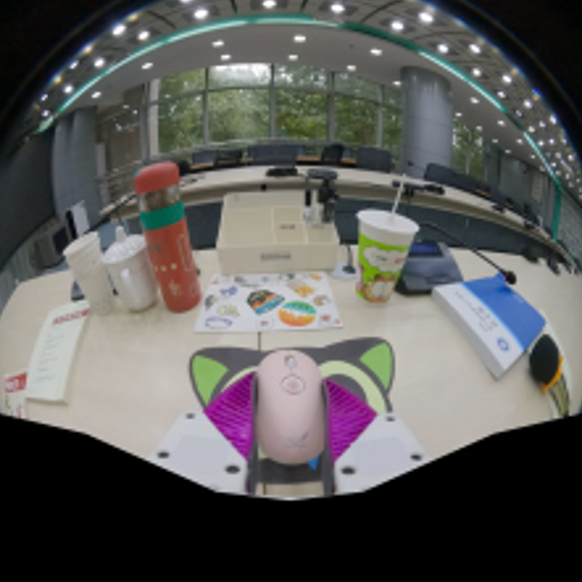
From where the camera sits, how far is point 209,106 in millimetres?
3320

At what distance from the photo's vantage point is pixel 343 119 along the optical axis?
3.966 m

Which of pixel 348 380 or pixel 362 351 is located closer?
pixel 348 380

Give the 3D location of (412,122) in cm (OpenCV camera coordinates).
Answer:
(206.6, -287.1, 266.6)

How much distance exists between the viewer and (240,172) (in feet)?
5.492

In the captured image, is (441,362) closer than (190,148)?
Yes

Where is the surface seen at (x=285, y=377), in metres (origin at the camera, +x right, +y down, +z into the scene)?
(-0.003, 0.055, 0.139)

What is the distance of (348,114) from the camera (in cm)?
388.6

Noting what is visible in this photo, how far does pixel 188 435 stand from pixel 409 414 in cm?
22.6

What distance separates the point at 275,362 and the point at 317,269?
29.7 centimetres

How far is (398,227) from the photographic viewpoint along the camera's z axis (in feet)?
0.895

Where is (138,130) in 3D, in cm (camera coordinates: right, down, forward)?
(-318.7, -336.4, 300.4)

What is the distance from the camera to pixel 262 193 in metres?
0.457

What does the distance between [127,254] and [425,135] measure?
4.225 meters

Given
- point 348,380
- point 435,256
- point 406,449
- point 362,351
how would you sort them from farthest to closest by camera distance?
point 435,256 > point 362,351 > point 348,380 > point 406,449

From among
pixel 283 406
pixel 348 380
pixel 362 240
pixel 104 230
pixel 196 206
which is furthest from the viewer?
pixel 104 230

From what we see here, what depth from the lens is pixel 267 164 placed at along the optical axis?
2.267 metres

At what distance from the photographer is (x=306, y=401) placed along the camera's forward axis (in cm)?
12.8

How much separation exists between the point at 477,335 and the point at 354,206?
4.914 ft

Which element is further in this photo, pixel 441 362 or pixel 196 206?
pixel 196 206

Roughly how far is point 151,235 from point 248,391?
0.243 m

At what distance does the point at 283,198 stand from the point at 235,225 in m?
0.117

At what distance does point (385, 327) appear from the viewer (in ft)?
1.023
